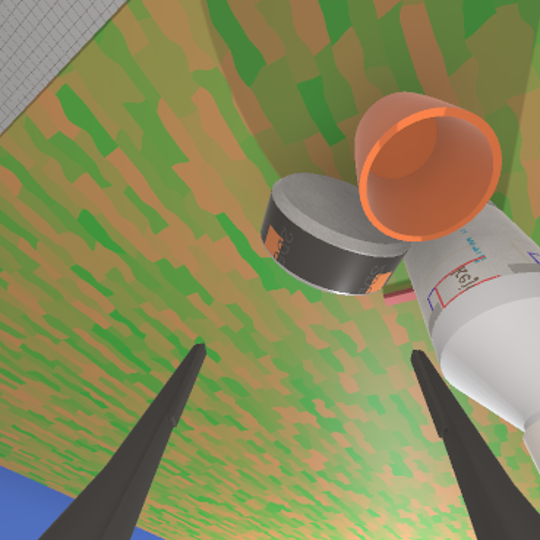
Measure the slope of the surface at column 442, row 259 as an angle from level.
90 degrees.
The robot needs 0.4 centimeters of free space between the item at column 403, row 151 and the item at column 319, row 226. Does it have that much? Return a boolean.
True
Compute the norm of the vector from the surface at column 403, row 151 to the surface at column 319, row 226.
9.2 centimeters.
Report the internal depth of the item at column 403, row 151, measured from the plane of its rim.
7.5 centimeters.
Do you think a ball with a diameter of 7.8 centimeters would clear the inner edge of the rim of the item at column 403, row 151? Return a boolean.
False
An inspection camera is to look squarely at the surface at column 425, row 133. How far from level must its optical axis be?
90 degrees.
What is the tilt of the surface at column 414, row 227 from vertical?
1 degree.
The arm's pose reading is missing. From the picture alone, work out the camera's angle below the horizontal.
54 degrees.
